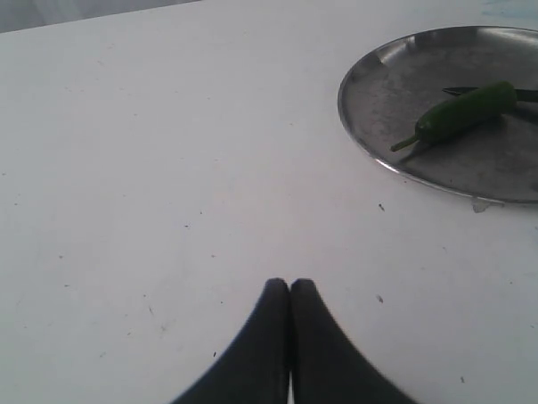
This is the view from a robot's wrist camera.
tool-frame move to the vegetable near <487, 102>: 0.16 m to the right, then 0.02 m up, then 0.25 m forward.
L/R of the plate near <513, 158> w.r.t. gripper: Right.
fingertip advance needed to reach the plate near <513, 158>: 0.22 m.
